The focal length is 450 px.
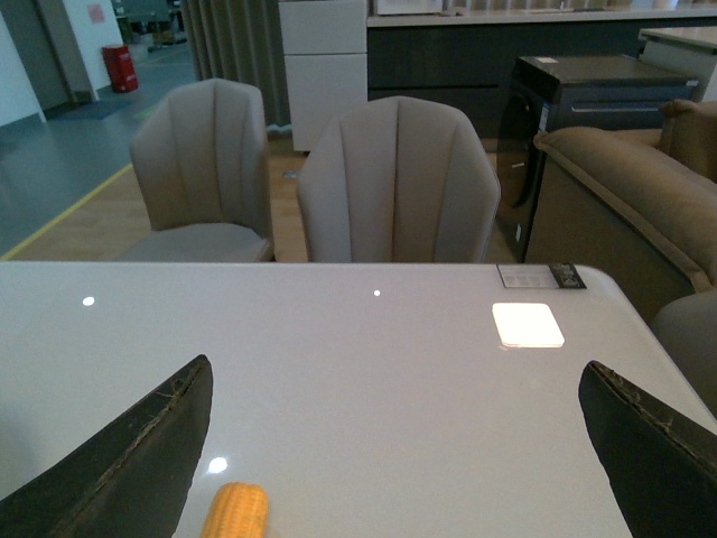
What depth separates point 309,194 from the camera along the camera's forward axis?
0.988m

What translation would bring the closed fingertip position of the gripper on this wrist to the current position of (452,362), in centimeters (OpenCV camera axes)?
(11.9, 9.8, 50.9)

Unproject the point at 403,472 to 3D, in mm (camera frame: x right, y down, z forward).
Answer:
(47, 209, 468)

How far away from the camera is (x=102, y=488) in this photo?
6.3 cm

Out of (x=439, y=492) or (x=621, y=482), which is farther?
(x=439, y=492)

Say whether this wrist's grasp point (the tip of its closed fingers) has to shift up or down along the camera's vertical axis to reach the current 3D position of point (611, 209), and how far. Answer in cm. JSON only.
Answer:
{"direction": "up", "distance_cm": 20.9}

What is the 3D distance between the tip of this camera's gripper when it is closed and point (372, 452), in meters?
0.426

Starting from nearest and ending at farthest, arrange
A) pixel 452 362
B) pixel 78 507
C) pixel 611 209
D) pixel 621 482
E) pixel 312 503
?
pixel 78 507
pixel 621 482
pixel 312 503
pixel 452 362
pixel 611 209

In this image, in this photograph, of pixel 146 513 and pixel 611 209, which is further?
pixel 611 209

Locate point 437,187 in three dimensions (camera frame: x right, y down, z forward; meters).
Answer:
(0.180, -0.198, 1.020)

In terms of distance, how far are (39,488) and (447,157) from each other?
101.7 cm

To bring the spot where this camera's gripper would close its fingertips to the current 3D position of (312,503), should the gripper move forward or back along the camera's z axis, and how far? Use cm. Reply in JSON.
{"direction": "forward", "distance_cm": 33.0}

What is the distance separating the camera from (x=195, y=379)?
9.0 centimetres

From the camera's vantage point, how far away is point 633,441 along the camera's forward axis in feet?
0.270

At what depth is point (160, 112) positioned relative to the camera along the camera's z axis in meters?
1.263

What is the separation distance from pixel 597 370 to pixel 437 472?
0.420m

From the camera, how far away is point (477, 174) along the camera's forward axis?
97.6cm

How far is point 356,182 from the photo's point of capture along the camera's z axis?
1.021 metres

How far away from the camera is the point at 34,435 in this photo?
50.9 cm

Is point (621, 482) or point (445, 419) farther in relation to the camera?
point (445, 419)

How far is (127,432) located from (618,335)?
71.9 centimetres

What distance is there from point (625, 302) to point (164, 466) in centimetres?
79.7

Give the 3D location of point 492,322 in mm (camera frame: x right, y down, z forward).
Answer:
(204, 73, 682)

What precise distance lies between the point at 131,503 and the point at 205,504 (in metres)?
0.415

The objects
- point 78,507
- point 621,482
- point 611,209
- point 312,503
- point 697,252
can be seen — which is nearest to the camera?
point 78,507

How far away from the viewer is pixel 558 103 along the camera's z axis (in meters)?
1.658
